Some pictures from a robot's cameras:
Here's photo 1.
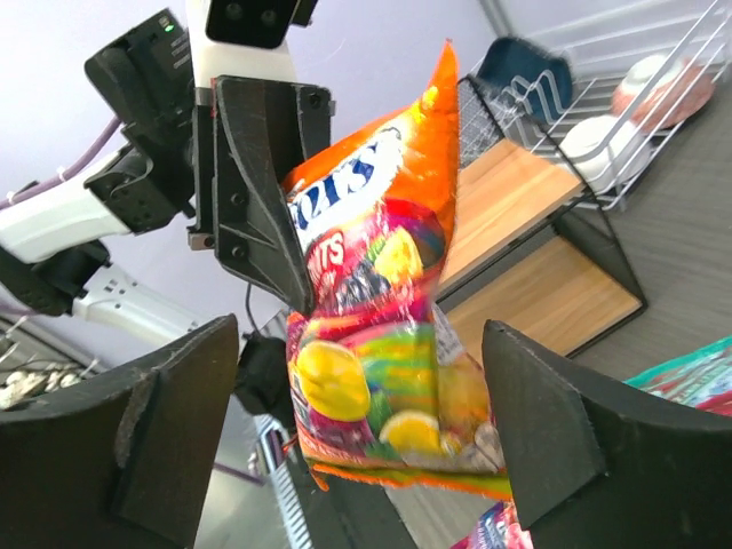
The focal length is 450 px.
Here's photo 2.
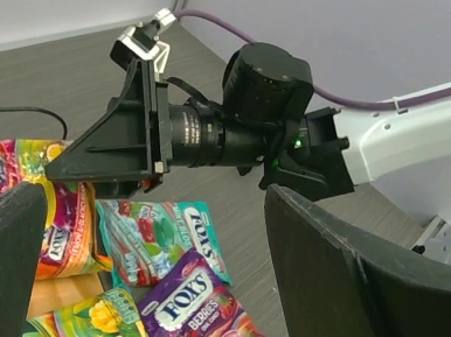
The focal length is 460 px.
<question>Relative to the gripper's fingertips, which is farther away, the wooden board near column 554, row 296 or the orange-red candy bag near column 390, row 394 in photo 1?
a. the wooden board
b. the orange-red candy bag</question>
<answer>a</answer>
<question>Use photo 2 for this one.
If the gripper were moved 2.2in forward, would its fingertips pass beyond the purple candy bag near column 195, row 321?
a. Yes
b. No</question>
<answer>b</answer>
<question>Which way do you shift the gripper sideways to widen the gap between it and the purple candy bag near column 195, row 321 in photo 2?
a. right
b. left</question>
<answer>b</answer>
